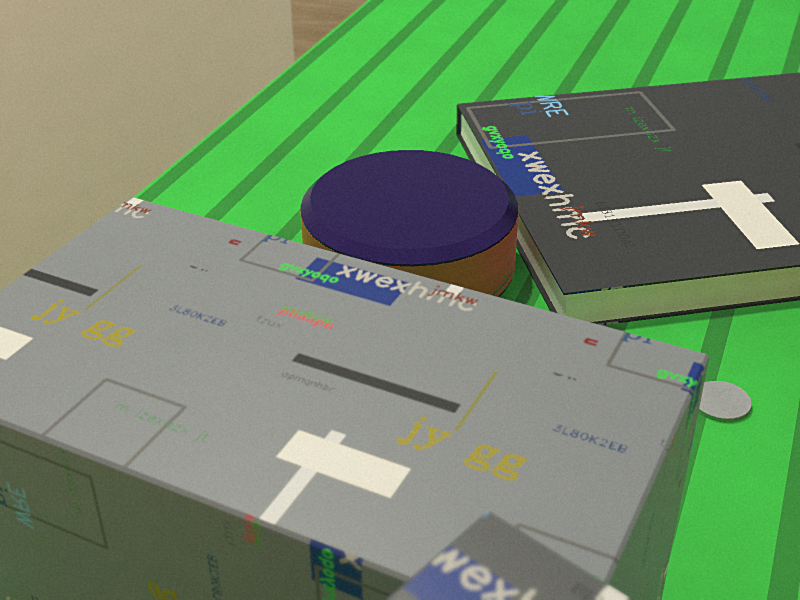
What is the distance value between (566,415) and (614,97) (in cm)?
33.8

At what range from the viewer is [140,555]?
0.242 meters

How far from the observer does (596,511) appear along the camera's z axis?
21.7 cm

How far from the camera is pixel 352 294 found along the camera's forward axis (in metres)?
0.278

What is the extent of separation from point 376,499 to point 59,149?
728 millimetres

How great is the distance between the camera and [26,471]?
0.804 ft

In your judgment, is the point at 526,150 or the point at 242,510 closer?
the point at 242,510

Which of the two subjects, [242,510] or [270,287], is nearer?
[242,510]

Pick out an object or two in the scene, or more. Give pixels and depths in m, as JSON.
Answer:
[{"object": "can", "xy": [417, 217], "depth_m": 0.418}]

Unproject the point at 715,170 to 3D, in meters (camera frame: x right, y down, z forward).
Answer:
(0.138, -0.056, 0.484)

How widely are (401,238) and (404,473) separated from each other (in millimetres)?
190

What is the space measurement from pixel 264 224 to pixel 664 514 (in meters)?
0.268

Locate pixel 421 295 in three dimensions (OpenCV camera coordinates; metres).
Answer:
(0.005, -0.001, 0.277)

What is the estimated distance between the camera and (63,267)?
28.8 cm

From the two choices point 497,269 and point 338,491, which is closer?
point 338,491

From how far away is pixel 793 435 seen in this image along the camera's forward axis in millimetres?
370

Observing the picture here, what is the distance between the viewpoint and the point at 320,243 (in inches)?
16.27

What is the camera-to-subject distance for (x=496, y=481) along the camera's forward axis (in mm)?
223
